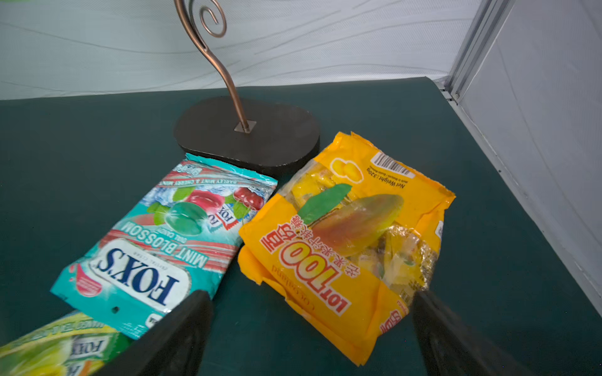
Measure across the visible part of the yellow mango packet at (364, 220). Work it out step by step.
Physical size ≈ 16.3 cm
Edge pixels: (293, 309), (408, 167)
Size in the image = √((408 − 293)² + (309 − 167)²) = 183 px
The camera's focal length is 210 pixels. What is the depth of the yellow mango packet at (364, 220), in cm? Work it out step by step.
Depth = focal length × physical size ÷ size in the image = 210 × 16.3 ÷ 183 = 18.7 cm
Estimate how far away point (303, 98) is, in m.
0.385
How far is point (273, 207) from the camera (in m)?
0.193
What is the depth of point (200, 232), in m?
0.212
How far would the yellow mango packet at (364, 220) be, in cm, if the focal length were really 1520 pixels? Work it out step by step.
Depth = focal length × physical size ÷ size in the image = 1520 × 16.3 ÷ 183 = 135.4 cm
